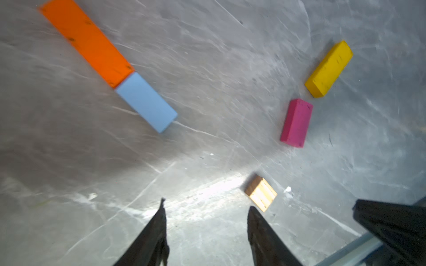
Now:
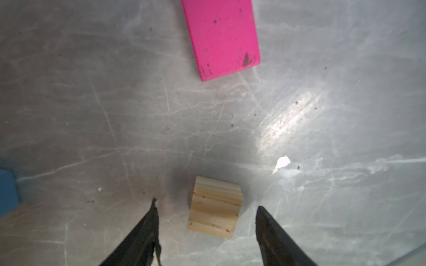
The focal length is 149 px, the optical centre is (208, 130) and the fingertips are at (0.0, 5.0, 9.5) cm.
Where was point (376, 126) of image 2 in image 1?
[318, 192]
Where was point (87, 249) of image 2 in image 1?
[171, 185]
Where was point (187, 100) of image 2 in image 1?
[271, 143]
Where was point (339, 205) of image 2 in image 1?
[299, 223]
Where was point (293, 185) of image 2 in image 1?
[288, 203]
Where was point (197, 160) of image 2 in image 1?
[261, 168]
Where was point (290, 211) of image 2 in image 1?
[282, 216]
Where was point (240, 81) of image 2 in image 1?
[289, 149]
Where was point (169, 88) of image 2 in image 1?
[268, 134]
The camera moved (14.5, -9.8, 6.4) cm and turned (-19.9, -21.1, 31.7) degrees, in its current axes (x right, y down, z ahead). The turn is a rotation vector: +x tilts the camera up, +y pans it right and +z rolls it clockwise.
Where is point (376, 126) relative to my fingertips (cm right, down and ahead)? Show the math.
Match in image 1: (318, 192)
Lens distortion: small, but non-square pixels can throw off triangulation
Depth ≈ 8.8 cm
Right of the camera = (x - centre x) * depth / focal length = (376 - 208) * 8.8 / 149 = 9.9 cm
Down from the camera = (y - centre y) * depth / focal length = (126 - 130) * 8.8 / 149 = -0.2 cm
From the fingertips = (right, down, depth) - fingertips = (9.9, -0.2, 8.8) - (0.0, 5.0, 9.5) = (9.9, -5.2, -0.7) cm
Between the fingers? no
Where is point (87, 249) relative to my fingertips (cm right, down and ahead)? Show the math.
Match in image 1: (171, 185)
Lens distortion: small
With the camera's turn undone = (171, 185) rotated by (19.9, 21.1, -31.7) degrees = (244, 129)
Disparity in x = 244 - 87 = 157 px
Pixels from centre = 244 - 208 = 36 px
Depth = (focal length * move right - pixels from centre * move ahead) / disparity = (149 * 14.5 - 36 * 6.4) / 157 = (2160.5 - 230.4) / 157 = 1930.1 / 157 = 12.3 cm
Right of the camera ≈ -10.1 cm
Down from the camera ≈ 9.2 cm
From the fingertips = (right, down, depth) - fingertips = (-10.1, 9.2, 12.3) - (0.0, 5.0, 9.5) = (-10.1, 4.2, 2.8) cm
Between the fingers? no
